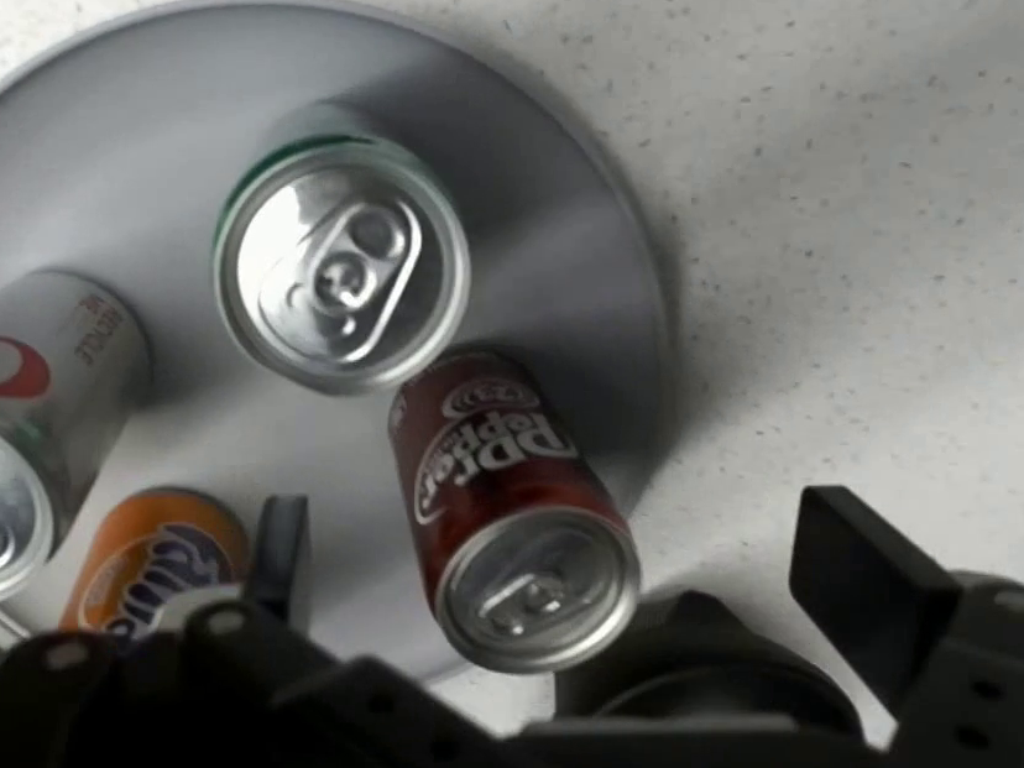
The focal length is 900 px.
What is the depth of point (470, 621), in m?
0.235
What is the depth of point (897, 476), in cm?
35.5
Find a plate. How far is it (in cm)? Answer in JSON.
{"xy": [79, 152], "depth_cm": 27.2}
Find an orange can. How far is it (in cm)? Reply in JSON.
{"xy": [156, 546], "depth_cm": 29.5}
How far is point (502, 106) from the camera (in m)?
0.267
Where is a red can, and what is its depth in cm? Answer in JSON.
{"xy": [491, 474], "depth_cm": 23.6}
